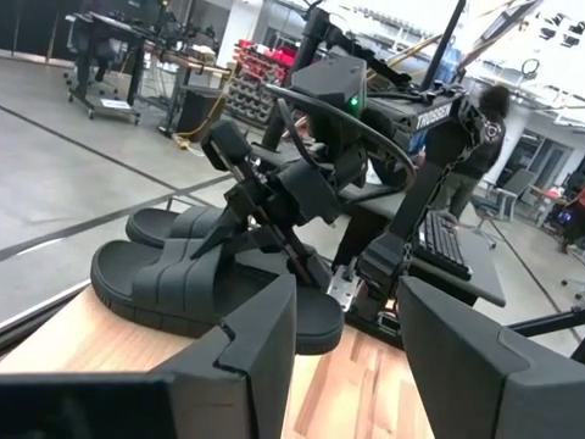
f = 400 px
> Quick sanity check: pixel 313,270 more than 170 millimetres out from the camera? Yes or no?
yes
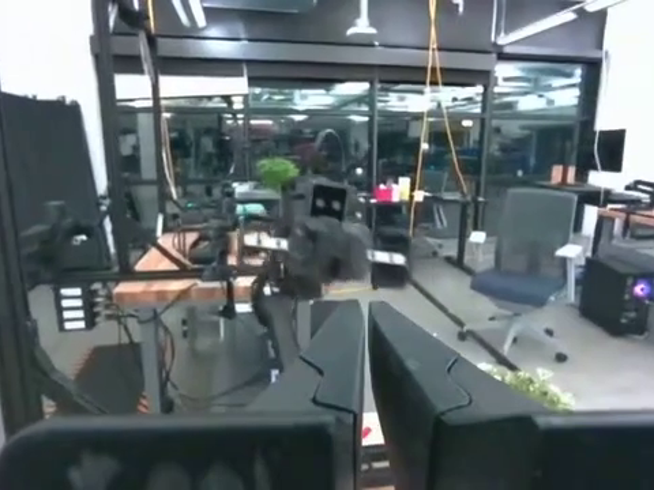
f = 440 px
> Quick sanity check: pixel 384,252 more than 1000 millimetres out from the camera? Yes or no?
no
